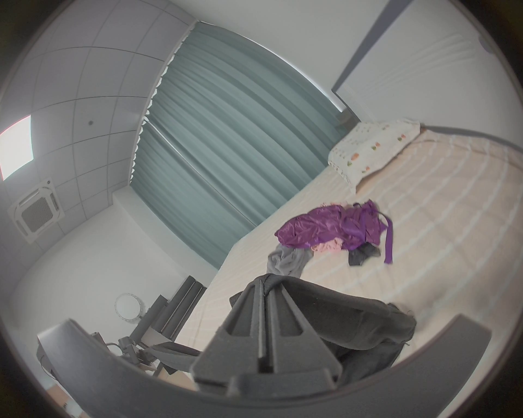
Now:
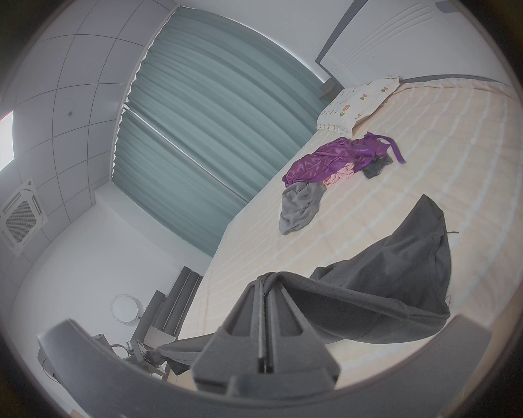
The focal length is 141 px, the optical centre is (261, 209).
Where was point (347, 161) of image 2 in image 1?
[336, 236]
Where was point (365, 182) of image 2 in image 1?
[345, 269]
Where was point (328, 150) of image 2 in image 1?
[319, 219]
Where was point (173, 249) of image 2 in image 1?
[180, 258]
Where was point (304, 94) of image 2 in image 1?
[318, 122]
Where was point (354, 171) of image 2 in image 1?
[341, 247]
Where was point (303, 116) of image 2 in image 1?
[316, 145]
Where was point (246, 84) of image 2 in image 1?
[260, 110]
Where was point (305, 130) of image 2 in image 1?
[317, 161]
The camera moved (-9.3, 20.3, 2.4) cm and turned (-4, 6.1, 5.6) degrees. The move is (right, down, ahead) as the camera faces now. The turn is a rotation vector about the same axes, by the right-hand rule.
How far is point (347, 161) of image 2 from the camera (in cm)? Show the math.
Same point in image 1: (336, 236)
Lens distortion: too large to triangulate
Depth ≈ 42.7 cm
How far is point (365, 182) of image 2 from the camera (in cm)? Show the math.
Same point in image 1: (345, 269)
Lens distortion: too large to triangulate
Depth ≈ 35.6 cm
